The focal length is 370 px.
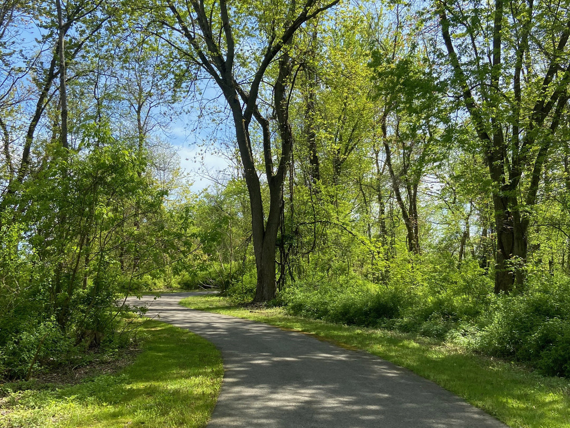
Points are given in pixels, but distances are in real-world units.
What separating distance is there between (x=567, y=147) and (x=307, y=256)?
1251 cm

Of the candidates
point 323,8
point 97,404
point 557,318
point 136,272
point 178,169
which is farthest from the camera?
point 178,169

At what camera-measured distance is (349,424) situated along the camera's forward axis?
14.6 feet

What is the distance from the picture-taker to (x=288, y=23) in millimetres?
15836

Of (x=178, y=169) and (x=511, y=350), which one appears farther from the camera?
(x=178, y=169)

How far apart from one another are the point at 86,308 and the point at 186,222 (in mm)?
2861

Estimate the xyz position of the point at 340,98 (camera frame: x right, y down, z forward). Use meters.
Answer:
(3.05, -6.42, 20.69)

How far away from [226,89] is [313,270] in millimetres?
9838

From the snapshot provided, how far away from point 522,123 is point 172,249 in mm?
10582

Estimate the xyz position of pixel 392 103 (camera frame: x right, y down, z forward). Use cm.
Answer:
(364, -376, 1264)

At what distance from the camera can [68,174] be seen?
7.75 metres

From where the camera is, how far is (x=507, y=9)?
11808 millimetres

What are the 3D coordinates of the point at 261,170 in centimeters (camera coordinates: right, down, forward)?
(-157, -285, 2459)

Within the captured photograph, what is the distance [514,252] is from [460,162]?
6492 mm

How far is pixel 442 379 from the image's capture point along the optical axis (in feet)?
20.6

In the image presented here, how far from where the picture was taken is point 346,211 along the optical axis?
20.7 metres

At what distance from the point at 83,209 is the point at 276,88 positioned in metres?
13.1

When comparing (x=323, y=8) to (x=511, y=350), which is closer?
(x=511, y=350)

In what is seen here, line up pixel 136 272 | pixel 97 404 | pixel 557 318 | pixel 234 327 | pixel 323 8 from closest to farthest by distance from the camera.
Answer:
pixel 97 404, pixel 557 318, pixel 136 272, pixel 234 327, pixel 323 8

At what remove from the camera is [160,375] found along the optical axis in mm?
6603

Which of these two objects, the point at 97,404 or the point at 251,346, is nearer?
the point at 97,404

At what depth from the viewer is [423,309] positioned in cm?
1184

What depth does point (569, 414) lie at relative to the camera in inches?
188
